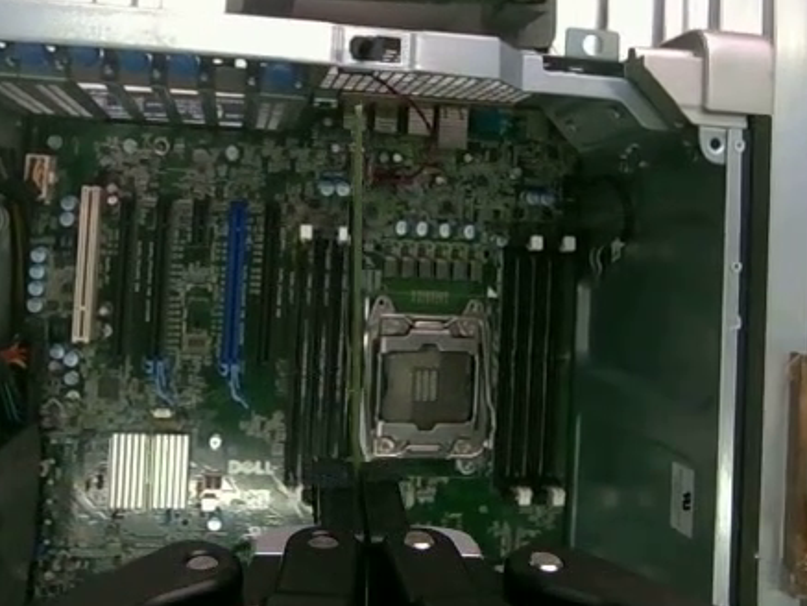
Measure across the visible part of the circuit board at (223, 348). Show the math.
Actual size ≈ 27.8 cm
Edges: (45, 358), (528, 331)
Apparent size = sqrt((528 - 45)^2 + (358 - 331)^2) = 484 px
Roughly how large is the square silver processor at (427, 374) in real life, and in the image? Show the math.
Actual size ≈ 8.1 cm
Edges: (427, 316), (427, 457)
Apparent size = 457 - 316 = 141 px
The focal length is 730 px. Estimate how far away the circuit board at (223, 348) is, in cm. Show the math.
Distance = focal length * actual size / apparent size = 730 * 27.8 / 484 = 41.9 cm
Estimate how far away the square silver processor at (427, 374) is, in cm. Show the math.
Distance = focal length * actual size / apparent size = 730 * 8.1 / 141 = 41.9 cm
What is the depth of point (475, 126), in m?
0.426
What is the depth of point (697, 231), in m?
0.319
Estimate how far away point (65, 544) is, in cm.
39.9
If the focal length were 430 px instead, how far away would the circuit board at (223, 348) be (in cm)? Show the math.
Distance = focal length * actual size / apparent size = 430 * 27.8 / 484 = 24.7 cm
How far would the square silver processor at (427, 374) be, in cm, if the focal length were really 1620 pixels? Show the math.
Distance = focal length * actual size / apparent size = 1620 * 8.1 / 141 = 93.1 cm
